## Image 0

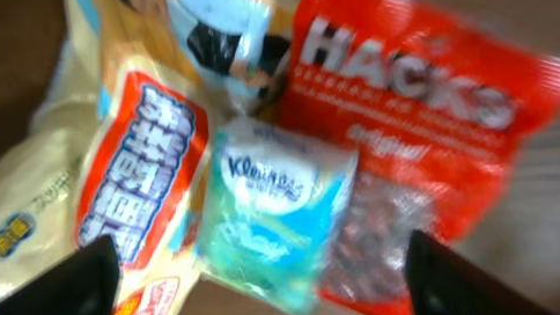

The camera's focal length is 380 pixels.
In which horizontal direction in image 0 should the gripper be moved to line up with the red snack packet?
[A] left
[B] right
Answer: B
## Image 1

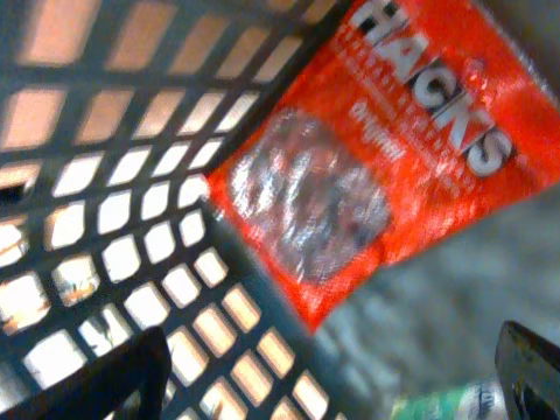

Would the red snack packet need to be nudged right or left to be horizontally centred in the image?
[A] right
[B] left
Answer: B
